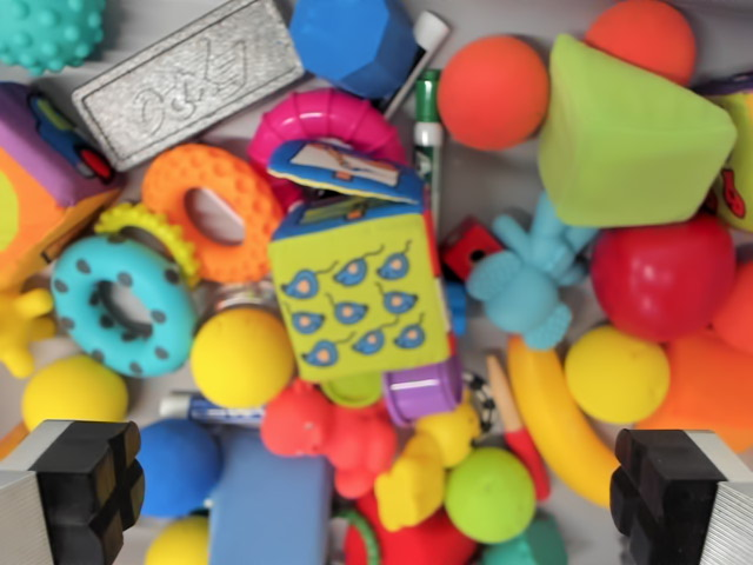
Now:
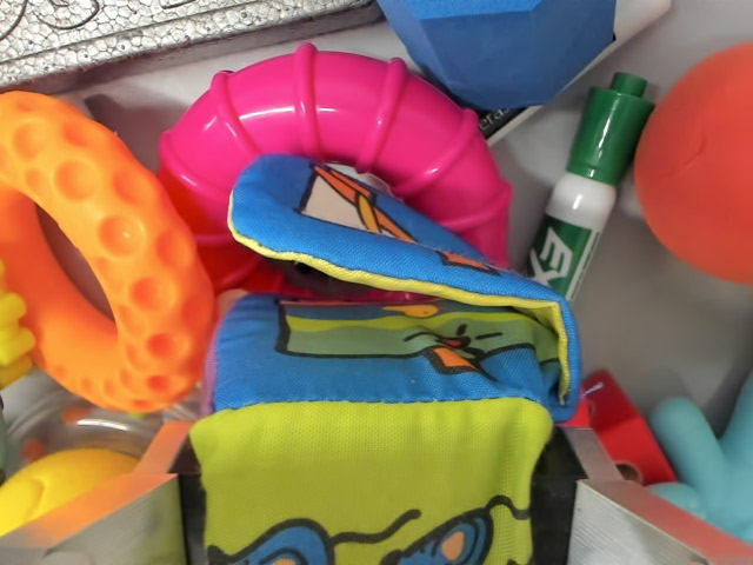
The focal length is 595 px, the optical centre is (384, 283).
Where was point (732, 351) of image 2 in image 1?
[529, 187]
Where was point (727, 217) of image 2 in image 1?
[469, 123]
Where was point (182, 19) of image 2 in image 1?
[230, 103]
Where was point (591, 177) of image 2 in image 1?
[427, 121]
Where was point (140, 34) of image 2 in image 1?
[215, 113]
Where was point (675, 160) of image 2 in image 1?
[446, 106]
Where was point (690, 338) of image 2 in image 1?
[506, 186]
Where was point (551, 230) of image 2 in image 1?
[417, 151]
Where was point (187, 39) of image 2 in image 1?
[234, 111]
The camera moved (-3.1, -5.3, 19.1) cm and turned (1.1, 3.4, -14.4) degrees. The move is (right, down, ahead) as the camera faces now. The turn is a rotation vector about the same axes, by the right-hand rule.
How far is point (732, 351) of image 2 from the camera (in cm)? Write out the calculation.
Same point in image 1: (529, 187)
Lens distortion: small
Without the rotation = (529, 187) rotated by (-1.1, -3.4, 14.4) degrees = (510, 234)
Parallax in x = 510 − 732 = -222 px
Pixels from centre = 510 − 384 = 126 px
Depth = (focal length × move right − pixels from centre × move ahead) ÷ parallax = (595 × (-3.1) − 126 × 19.1) ÷ (-222) = (-1844.5 − 2406.6) ÷ (-222) = -4251.1 ÷ (-222) = 19.1 cm
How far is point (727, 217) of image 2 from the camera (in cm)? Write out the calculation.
Same point in image 1: (469, 123)
Lens distortion: small
Without the rotation = (469, 123) rotated by (-1.1, -3.4, 14.4) degrees = (468, 158)
Parallax in x = 468 − 727 = -259 px
Pixels from centre = 468 − 384 = 84 px
Depth = (focal length × move right − pixels from centre × move ahead) ÷ parallax = (595 × (-3.1) − 84 × 19.1) ÷ (-259) = (-1844.5 − 1604.4) ÷ (-259) = -3448.9 ÷ (-259) = 13.3 cm
